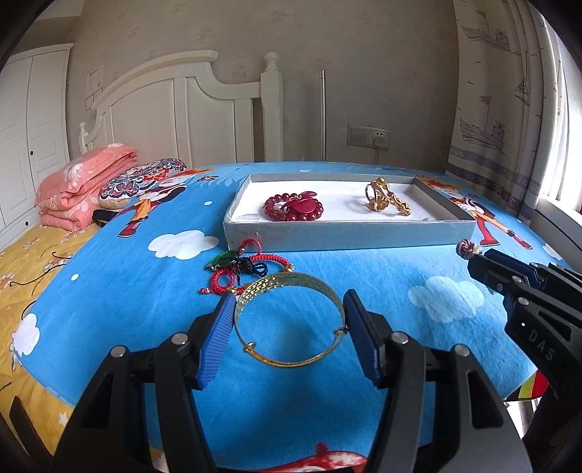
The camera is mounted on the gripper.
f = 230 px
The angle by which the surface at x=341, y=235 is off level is 85°.
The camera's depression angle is 31°.
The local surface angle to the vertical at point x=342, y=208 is 89°.
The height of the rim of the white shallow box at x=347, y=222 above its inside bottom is 30 mm.
